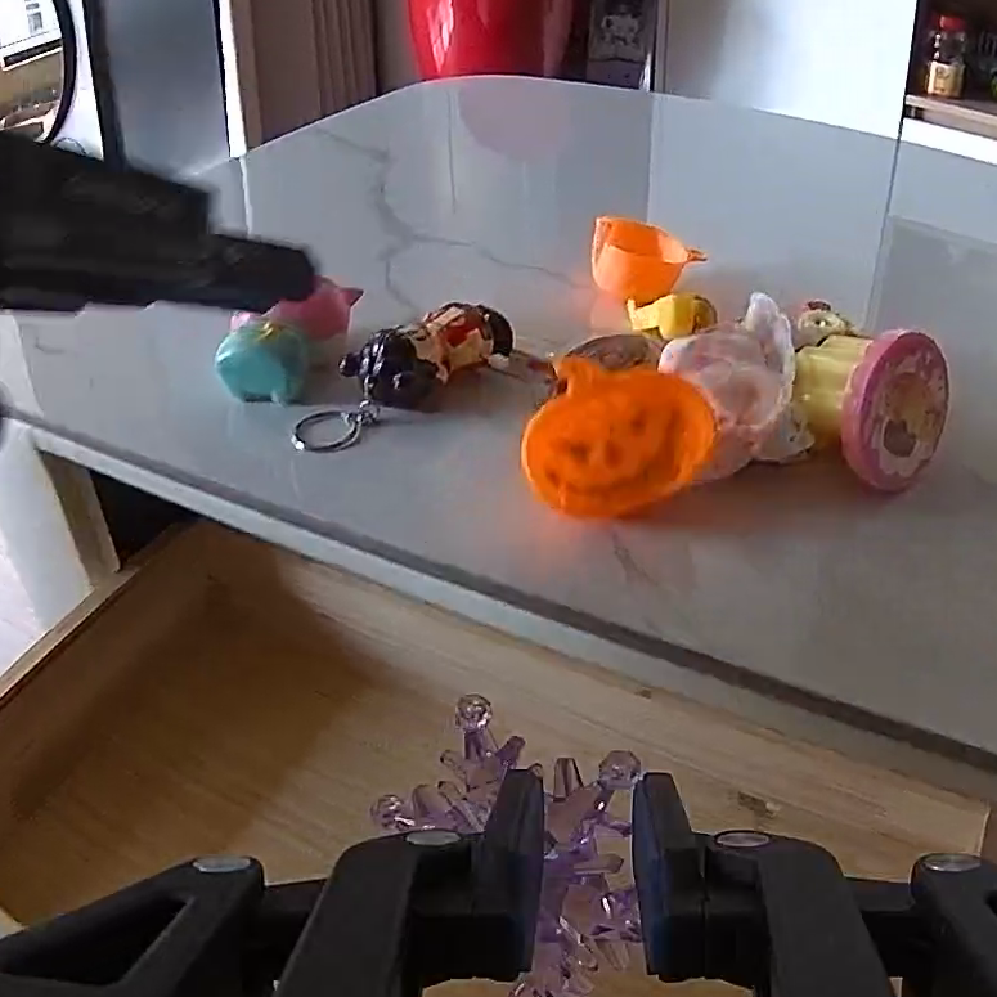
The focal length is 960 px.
Question: Does the orange cup span less than 2.7in in width?
Answer: yep

Question: Pretend the robot grabs the orange cup and brings it to the keychain doll. Does the gripper carry it left or right in the frame?
Answer: left

Question: Which horizontal direction does the keychain doll take toward the orange pumpkin in this image, right or left?
Answer: right

Question: The orange cup won't move. To reach it, does the orange pumpkin go up or down in the image?
Answer: up

